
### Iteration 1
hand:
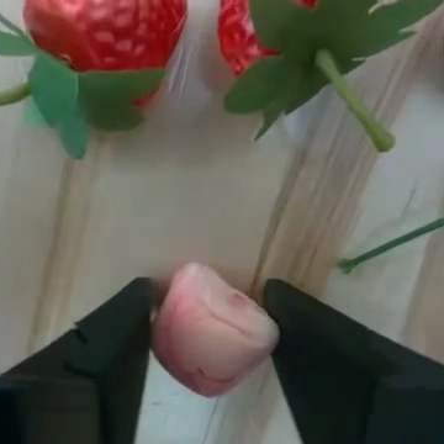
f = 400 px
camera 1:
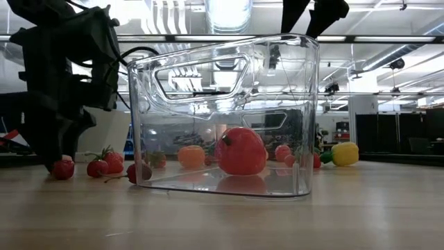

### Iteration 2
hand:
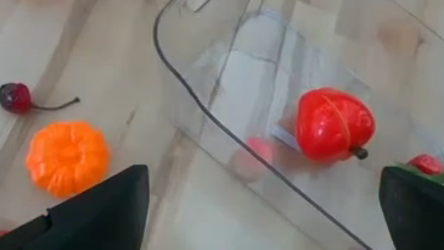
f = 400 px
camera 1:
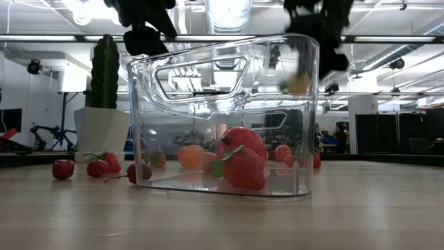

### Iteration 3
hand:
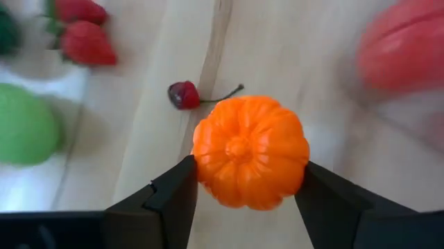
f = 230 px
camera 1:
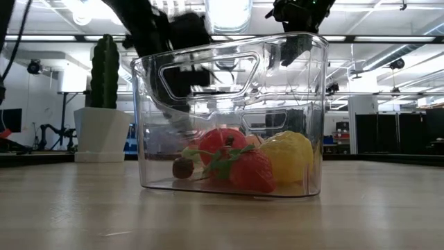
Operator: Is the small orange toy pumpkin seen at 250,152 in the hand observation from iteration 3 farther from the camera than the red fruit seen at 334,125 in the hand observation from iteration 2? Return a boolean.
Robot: False
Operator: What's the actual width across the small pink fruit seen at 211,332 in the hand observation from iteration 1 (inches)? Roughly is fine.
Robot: 1 in.
